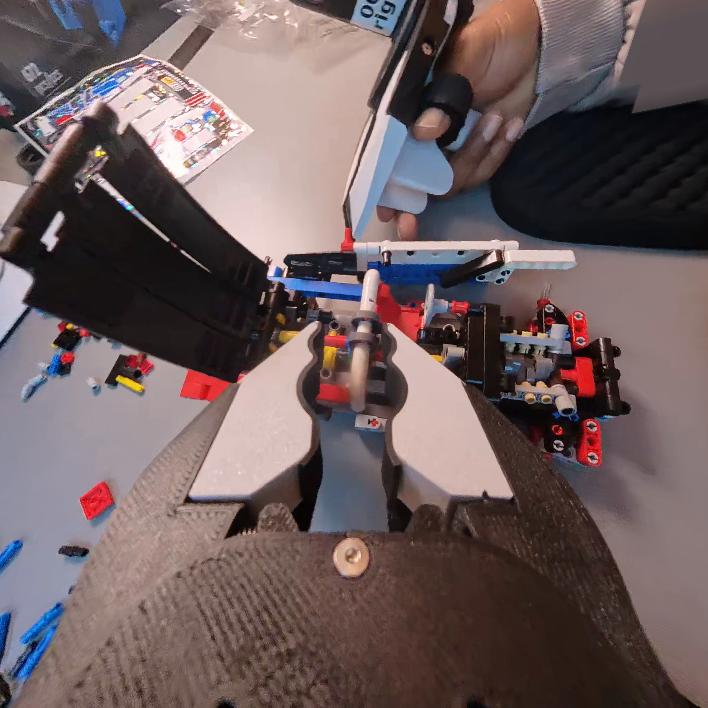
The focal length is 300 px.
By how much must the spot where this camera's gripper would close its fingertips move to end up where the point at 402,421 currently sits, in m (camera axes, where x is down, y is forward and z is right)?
(0.033, -0.071, 0.013)

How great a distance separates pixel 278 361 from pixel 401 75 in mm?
165

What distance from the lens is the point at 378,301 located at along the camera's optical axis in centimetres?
16.8

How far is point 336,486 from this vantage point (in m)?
0.184

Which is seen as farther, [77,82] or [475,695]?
[77,82]

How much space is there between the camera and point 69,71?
336 mm

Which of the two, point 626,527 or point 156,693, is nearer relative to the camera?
point 156,693

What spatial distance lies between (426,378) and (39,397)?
0.967ft

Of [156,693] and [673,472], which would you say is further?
[673,472]

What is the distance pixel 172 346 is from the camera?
123mm

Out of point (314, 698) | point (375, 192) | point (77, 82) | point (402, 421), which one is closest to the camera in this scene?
point (314, 698)

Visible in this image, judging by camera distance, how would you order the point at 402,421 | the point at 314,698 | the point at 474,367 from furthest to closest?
the point at 474,367
the point at 402,421
the point at 314,698

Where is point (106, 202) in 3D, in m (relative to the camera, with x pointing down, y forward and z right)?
(-0.051, 0.100, -0.084)

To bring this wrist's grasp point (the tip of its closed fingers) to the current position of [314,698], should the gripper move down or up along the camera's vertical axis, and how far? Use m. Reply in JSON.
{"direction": "down", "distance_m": 0.057}

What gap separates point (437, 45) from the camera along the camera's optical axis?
0.511ft

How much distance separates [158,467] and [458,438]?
0.073m

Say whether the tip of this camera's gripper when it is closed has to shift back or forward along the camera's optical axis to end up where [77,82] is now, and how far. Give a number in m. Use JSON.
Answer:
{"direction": "forward", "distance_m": 0.191}

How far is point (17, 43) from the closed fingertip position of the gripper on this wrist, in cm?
47.2

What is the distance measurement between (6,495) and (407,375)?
290 millimetres

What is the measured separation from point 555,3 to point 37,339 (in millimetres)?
432

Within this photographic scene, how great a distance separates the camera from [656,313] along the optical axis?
20.0 centimetres

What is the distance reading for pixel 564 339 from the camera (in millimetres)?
167

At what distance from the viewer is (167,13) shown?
0.387m

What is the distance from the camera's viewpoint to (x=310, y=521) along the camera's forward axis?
178 millimetres

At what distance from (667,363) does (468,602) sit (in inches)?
9.17

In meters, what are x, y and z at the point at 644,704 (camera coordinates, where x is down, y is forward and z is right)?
(0.045, 0.038, 0.037)

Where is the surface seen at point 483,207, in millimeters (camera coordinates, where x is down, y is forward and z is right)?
(-121, 244, 106)
